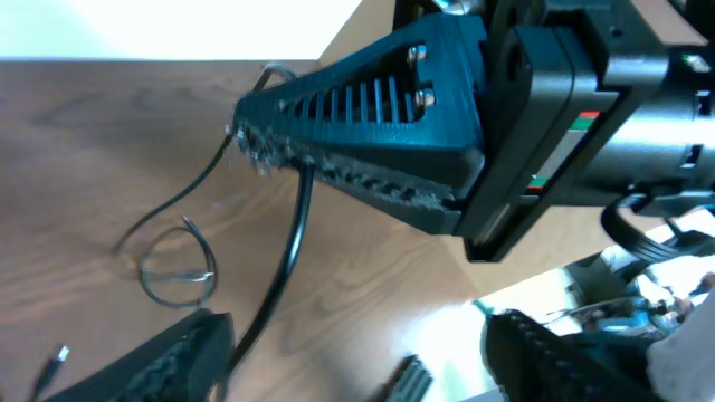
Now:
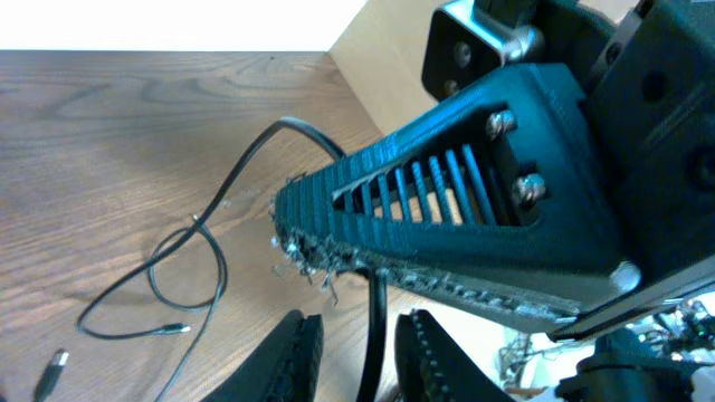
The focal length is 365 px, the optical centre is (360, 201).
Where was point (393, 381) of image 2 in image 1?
[385, 378]
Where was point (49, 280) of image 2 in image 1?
[44, 277]
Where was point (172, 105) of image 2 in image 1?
[165, 111]
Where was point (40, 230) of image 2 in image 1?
[35, 229]
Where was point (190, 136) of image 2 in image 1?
[182, 141]
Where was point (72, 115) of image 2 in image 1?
[67, 120]
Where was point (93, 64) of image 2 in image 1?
[88, 72]
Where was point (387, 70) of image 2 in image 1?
hidden
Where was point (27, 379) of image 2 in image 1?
[21, 371]
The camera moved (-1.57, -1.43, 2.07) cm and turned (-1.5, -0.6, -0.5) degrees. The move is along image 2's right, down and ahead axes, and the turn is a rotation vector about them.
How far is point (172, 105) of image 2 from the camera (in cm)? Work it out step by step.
In image 1: (165, 111)
Lens distortion: small
With the camera's turn undone = (165, 111) rotated by (1.5, 0.6, 0.5) degrees = (169, 100)
Disparity in y = 100 − 105 = -5 px, too small to triangulate
Depth ≈ 60.5 cm
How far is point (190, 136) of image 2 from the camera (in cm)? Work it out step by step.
In image 1: (182, 141)
Lens distortion: small
With the camera's turn undone = (182, 141) rotated by (1.5, 0.6, 0.5) degrees = (186, 130)
Disparity in y = 130 − 136 = -6 px, too small to triangulate
Depth ≈ 60.1 cm
